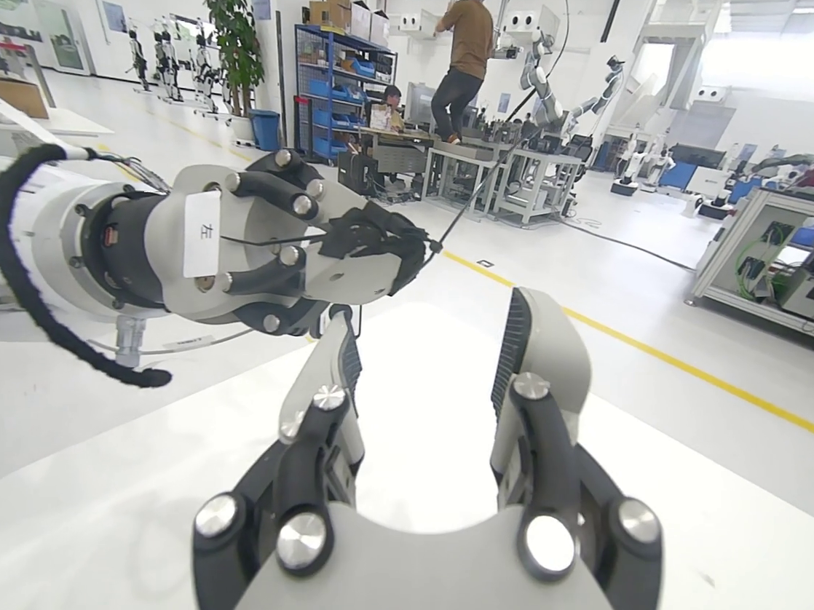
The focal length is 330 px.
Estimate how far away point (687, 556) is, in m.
0.328
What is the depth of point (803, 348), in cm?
238.0
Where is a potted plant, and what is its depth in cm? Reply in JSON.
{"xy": [230, 12], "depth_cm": 404.8}
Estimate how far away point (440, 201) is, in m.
4.194
